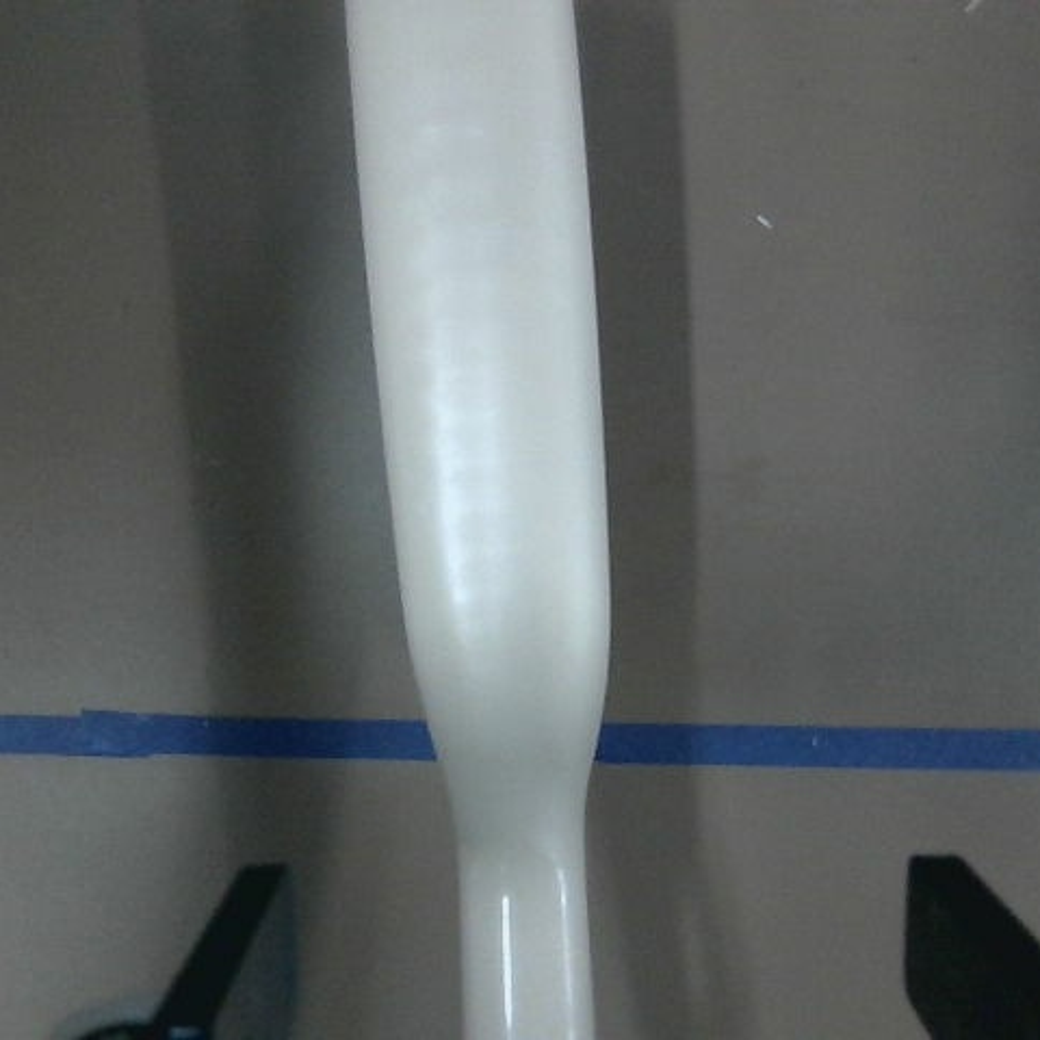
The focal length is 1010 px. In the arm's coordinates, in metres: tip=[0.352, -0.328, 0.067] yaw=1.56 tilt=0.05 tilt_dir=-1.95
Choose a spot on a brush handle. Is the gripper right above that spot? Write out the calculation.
Brush handle: at (466, 85)
Where the gripper would land: (594, 826)
Gap right in the image ≈ -0.018 m
Gap up in the image ≈ 0.128 m
Image right, in the arm's axes = (cos(yaw), sin(yaw)) = (cos(1.56), sin(1.56)) = (0.011, 1.000)
Image up, in the arm's axes = (-sin(yaw), cos(yaw)) = (-1.000, 0.011)
Move = gap right * image right + gap up * image up = -0.018 * (0.011, 1.000) + 0.128 * (-1.000, 0.011) = (-0.128, -0.017) m
Target = tip + move = (0.352, -0.328) + (-0.128, -0.017) = (0.224, -0.345) m
Length of the move = sqrt((-0.128)^2 + (-0.017)^2) = 0.129 m
Lined up (within 0.02 m)? 0.129 >= 0.02, so no
